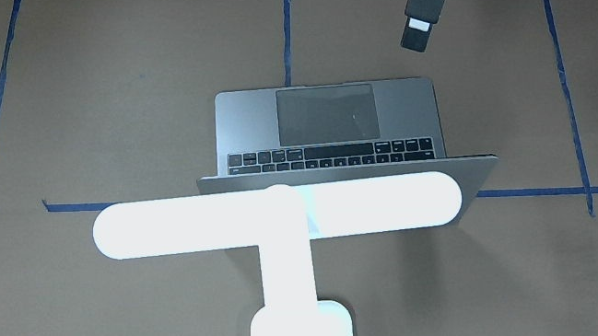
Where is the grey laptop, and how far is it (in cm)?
(271, 137), 86.1 cm
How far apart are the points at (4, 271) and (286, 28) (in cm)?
49.2
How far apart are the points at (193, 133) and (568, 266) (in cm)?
52.7
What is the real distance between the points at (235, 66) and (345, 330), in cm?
39.8
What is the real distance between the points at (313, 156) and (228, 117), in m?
0.131
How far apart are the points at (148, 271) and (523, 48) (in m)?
0.615
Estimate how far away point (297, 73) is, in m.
0.914
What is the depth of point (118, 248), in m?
0.464
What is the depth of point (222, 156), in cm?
84.5
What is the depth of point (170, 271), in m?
0.788
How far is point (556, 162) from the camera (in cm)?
87.7
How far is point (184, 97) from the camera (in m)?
0.890
